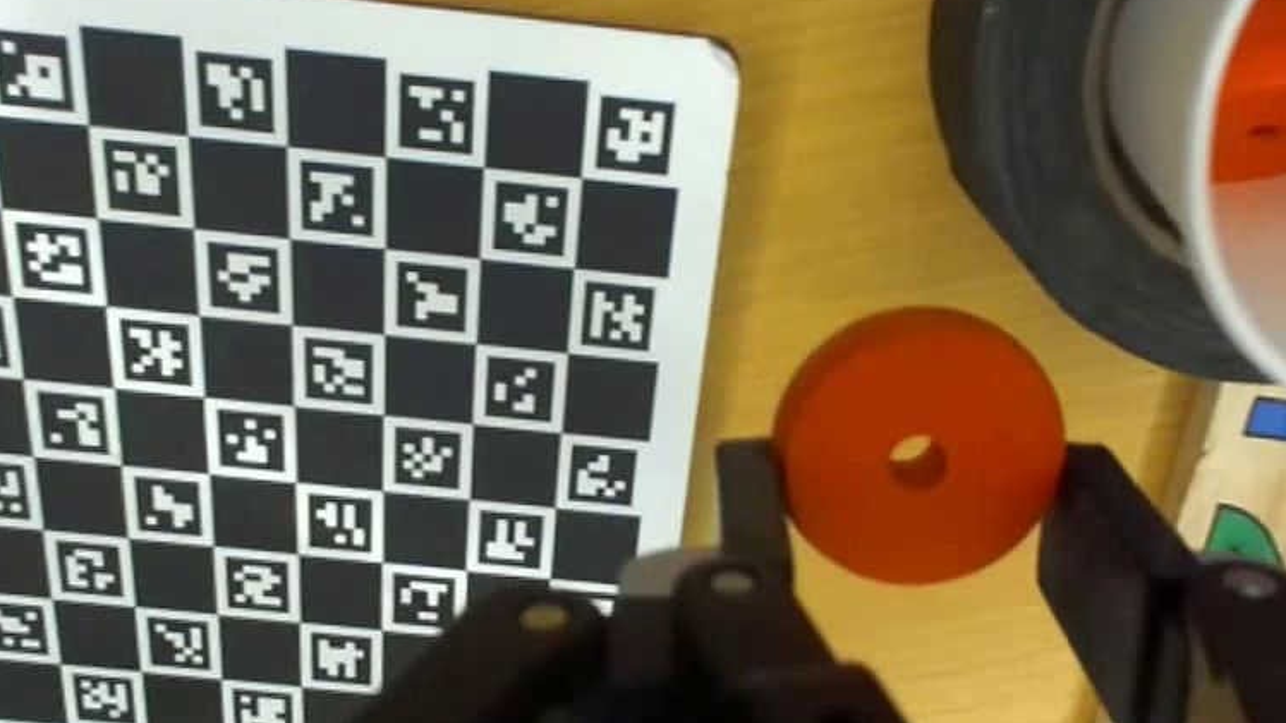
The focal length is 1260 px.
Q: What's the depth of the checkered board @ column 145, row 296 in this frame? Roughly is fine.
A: Depth: 27 centimetres.
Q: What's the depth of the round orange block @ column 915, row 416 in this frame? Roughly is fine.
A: Depth: 16 centimetres.
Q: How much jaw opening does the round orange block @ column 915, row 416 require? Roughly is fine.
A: Probably around 4 centimetres.
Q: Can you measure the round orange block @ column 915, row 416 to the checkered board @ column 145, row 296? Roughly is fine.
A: They're about 18 centimetres apart.
